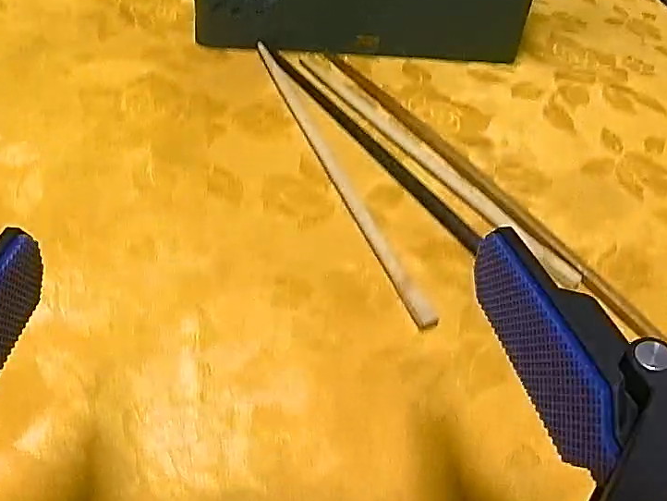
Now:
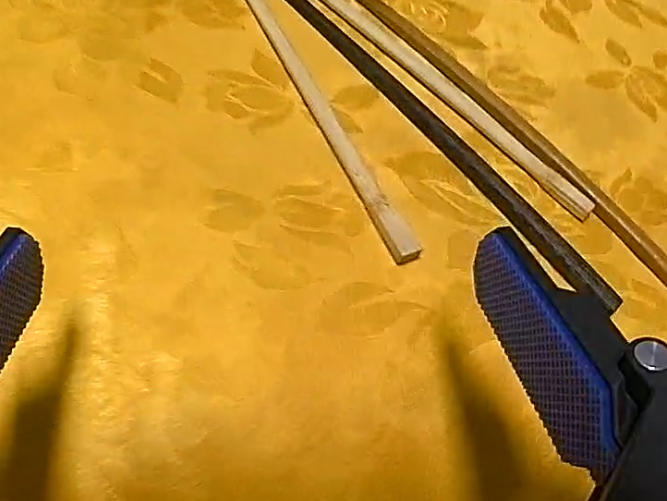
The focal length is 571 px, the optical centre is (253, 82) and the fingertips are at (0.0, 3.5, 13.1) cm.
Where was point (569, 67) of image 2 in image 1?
[566, 159]
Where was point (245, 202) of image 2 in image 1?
[299, 285]
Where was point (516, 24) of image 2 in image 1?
[521, 122]
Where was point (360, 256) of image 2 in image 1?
[390, 325]
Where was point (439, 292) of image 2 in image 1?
[452, 352]
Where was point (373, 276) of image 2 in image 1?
[400, 341]
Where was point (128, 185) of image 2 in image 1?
[205, 274]
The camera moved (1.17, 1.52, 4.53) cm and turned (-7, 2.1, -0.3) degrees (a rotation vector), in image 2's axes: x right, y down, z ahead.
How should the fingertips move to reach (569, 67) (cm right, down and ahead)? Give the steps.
In image 1: (566, 159)
Lens distortion: too large to triangulate
Depth ≈ 23.5 cm
Right of the camera ≈ 14.6 cm
Down from the camera ≈ -0.7 cm
From the fingertips = (right, down, depth) - fingertips = (14.6, -0.7, 23.5) - (0.0, 3.5, 13.1) = (14.6, -4.2, 10.4) cm
Between the fingers? no
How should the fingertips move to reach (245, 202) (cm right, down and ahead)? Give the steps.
In image 1: (299, 285)
Lens distortion: too large to triangulate
Depth ≈ 17.2 cm
Right of the camera = (x - centre x) · depth / focal length = (245 - 253) · 17.2 / 571 = -0.2 cm
Down from the camera = (y - centre y) · depth / focal length = (202 - 82) · 17.2 / 571 = 3.6 cm
From the fingertips = (right, down, depth) - fingertips = (-0.2, 3.6, 17.2) - (0.0, 3.5, 13.1) = (-0.2, 0.1, 4.1) cm
Between the fingers? no
